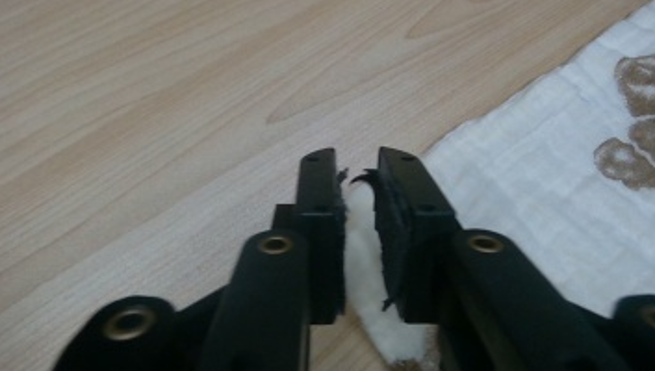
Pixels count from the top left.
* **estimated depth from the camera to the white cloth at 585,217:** 15.4 cm
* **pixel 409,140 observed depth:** 16.6 cm
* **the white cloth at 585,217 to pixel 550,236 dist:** 1.7 cm
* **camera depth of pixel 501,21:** 19.3 cm
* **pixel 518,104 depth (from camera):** 17.4 cm
